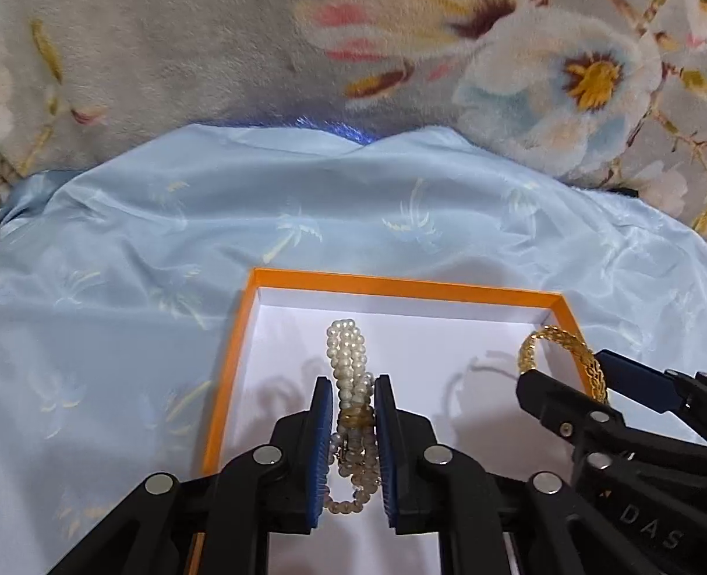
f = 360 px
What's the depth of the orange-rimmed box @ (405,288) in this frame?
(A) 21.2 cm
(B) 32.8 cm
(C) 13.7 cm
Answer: A
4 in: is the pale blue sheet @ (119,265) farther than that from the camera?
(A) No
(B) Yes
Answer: B
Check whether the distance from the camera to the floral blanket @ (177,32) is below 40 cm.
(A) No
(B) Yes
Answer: B
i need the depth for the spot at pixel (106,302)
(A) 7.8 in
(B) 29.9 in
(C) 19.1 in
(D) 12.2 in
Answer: A
